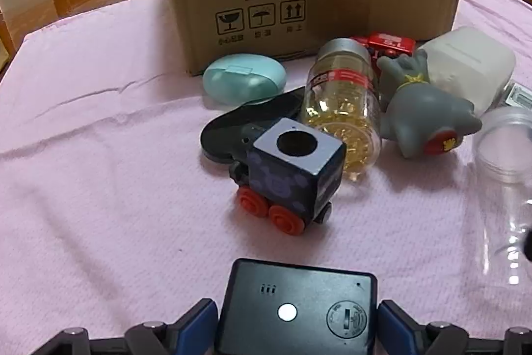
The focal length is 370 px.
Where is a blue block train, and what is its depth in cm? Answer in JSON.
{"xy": [293, 179], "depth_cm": 15.0}
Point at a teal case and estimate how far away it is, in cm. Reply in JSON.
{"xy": [243, 78], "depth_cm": 22.9}
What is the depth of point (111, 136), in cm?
22.5
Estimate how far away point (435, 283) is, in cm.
17.1
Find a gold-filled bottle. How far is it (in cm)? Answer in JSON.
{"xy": [344, 105], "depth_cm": 18.0}
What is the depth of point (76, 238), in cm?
17.8
